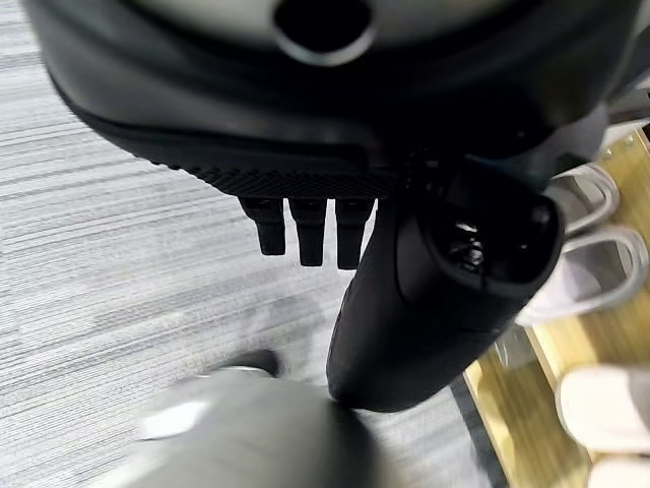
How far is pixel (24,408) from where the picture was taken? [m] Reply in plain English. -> The estimated depth of pixel (24,408) from the camera is 0.451 metres.
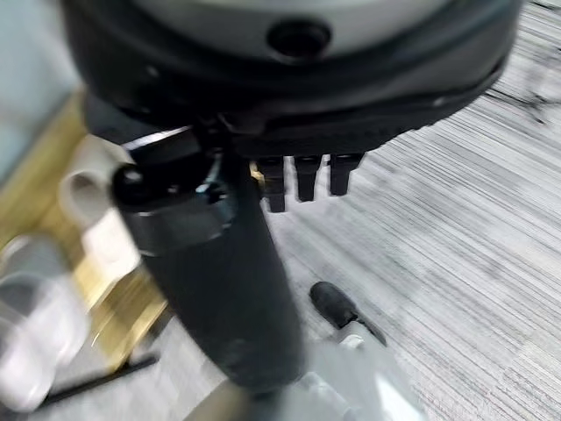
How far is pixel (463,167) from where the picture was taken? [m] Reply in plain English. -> The estimated depth of pixel (463,167) from the camera is 0.554 metres.
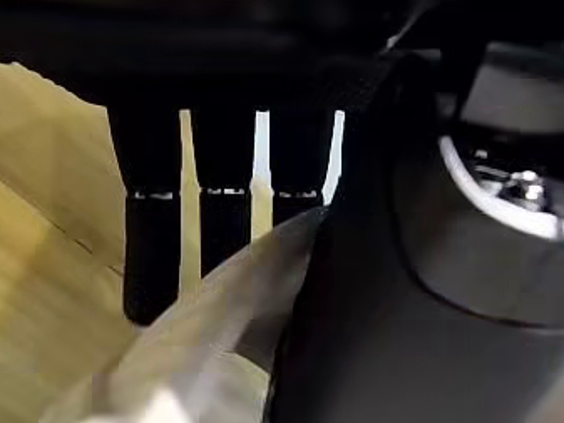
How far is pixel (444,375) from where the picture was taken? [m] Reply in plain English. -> The estimated depth of pixel (444,375) from the camera is 0.060 metres.
